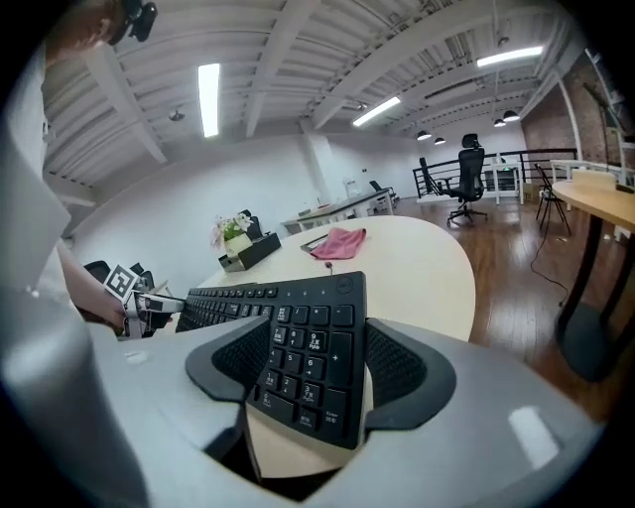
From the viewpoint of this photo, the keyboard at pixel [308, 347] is 9.6 cm away.
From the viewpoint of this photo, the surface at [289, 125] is 278.2 cm away.
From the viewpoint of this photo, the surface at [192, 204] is 211.1 cm away.
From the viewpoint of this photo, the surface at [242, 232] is 59.9 cm away.
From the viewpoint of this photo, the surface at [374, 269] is 27.1 cm away.
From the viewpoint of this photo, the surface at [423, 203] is 334.3 cm away.
